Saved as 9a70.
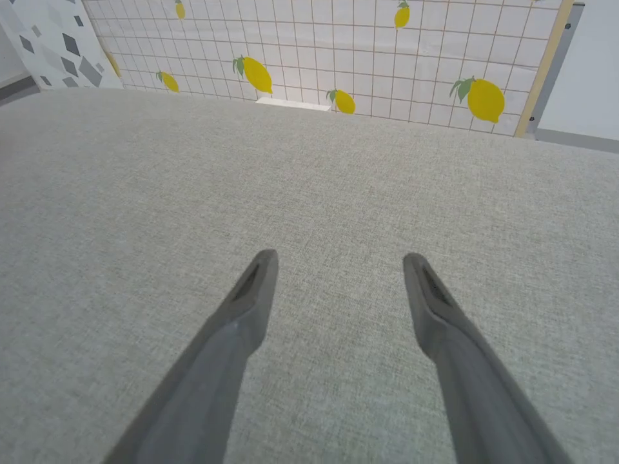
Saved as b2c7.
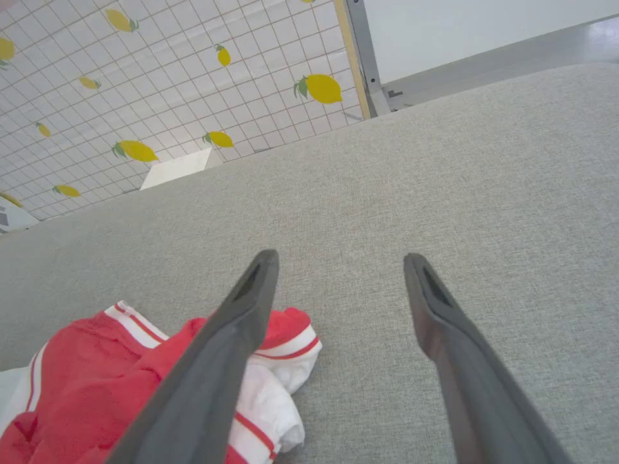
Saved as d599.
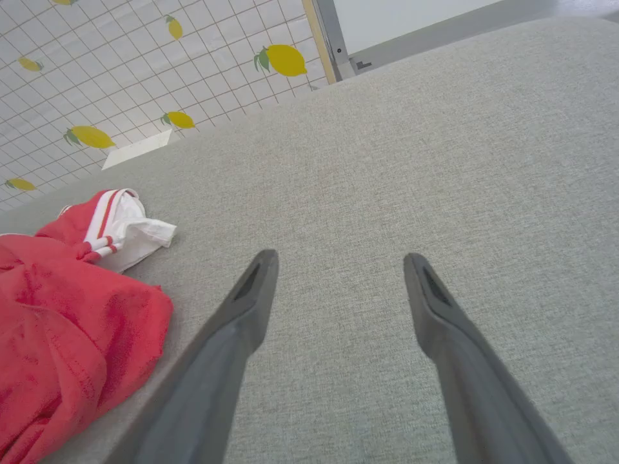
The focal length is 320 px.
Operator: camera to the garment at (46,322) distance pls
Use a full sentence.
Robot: The garment at (46,322) appears at a camera distance of 20.0 centimeters.
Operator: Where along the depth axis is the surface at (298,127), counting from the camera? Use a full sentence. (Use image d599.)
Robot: In camera coordinates, the surface at (298,127) has a depth of 32.3 centimeters.
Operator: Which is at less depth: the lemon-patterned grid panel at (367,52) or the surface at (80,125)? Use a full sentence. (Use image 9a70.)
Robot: For the lemon-patterned grid panel at (367,52) versus the surface at (80,125), closer to the camera is the surface at (80,125).
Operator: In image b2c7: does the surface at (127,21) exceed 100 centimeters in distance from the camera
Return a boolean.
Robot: False
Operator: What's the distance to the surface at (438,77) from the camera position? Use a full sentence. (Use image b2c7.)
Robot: The camera sees the surface at (438,77) at a depth of 97.4 centimeters.
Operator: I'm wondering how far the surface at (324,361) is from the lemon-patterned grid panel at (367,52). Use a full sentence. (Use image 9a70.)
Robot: In the real scene, the lemon-patterned grid panel at (367,52) and the surface at (324,361) are separated by 75.6 centimeters, point to point.
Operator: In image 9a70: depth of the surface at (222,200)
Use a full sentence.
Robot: Seen from the camera, the surface at (222,200) lies at a depth of 21.3 centimeters.
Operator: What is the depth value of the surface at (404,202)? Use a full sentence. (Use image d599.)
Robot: Along the camera's viewing axis, the surface at (404,202) is 22.0 centimeters out.
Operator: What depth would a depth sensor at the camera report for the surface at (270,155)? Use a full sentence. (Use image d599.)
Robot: The distance from the camera to the surface at (270,155) comes out to 30.5 centimeters.
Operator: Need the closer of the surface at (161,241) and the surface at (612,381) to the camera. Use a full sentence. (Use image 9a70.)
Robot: Of the surface at (161,241) and the surface at (612,381), the shallower in depth is the surface at (612,381).
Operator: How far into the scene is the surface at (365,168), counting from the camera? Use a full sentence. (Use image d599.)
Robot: The camera depth at the surface at (365,168) is 25.1 centimeters.
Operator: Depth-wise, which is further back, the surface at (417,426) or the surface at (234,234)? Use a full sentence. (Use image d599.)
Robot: Between the surface at (234,234) and the surface at (417,426), the one that lies farther from the camera is the surface at (234,234).
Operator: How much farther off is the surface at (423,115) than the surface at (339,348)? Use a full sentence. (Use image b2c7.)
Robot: The depth gap between the surface at (339,348) and the farther surface at (423,115) is 14.9 centimeters.
